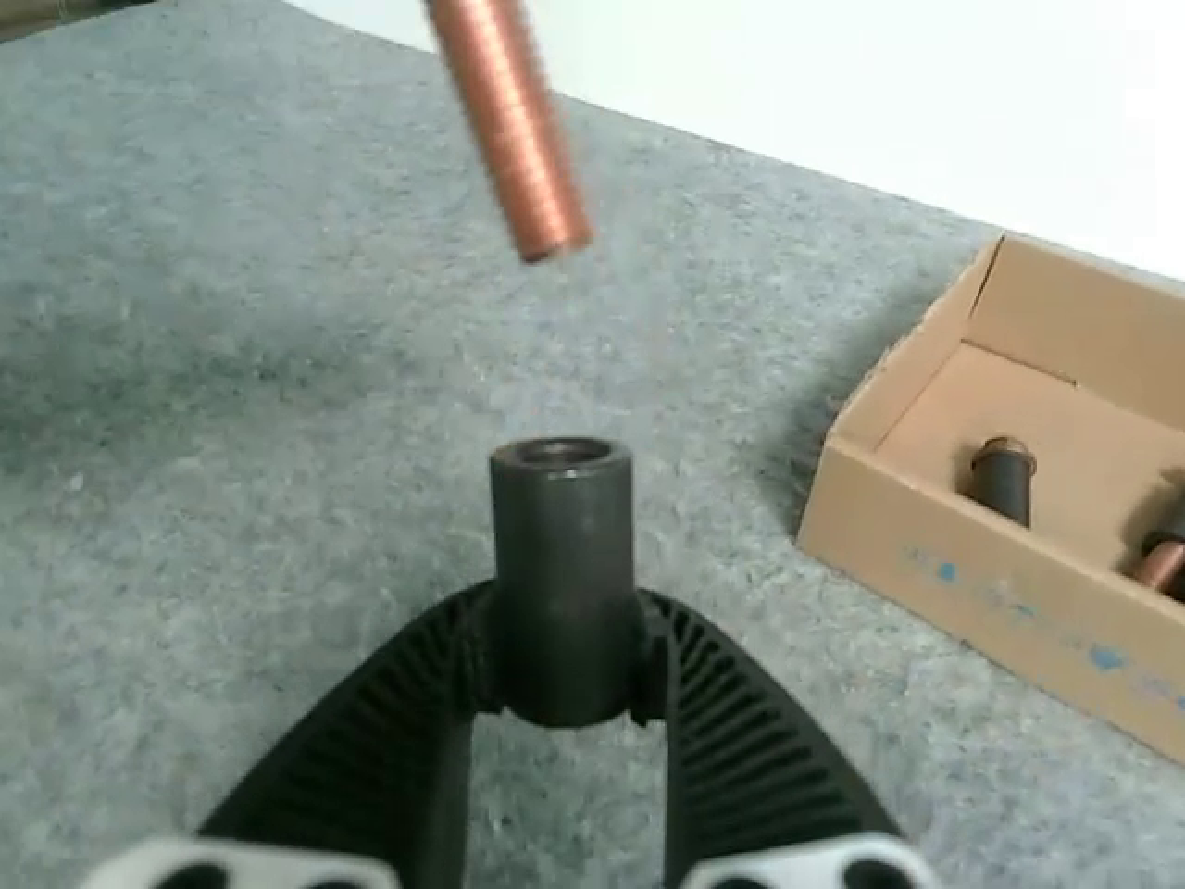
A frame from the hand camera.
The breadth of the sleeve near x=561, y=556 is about 1.9 cm.
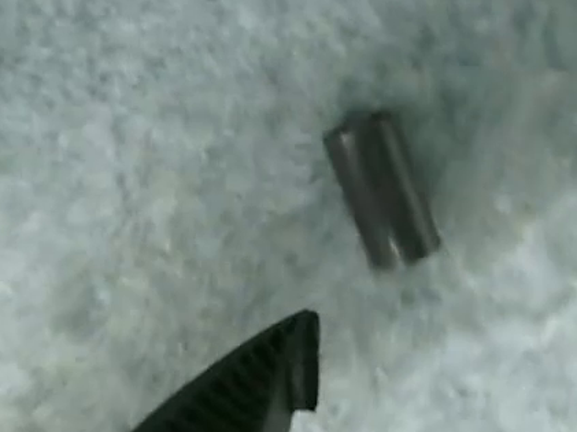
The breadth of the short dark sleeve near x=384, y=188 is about 1.9 cm.
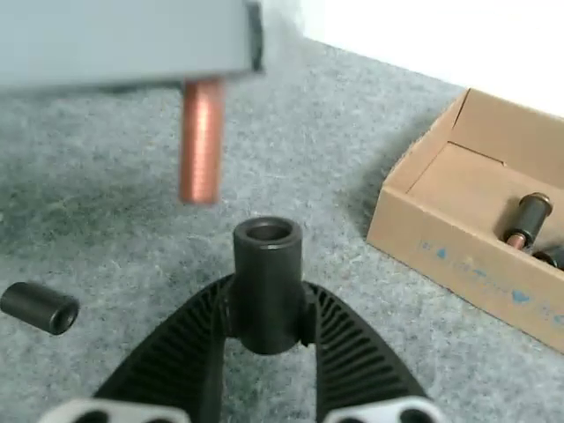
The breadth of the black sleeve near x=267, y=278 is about 2.0 cm.
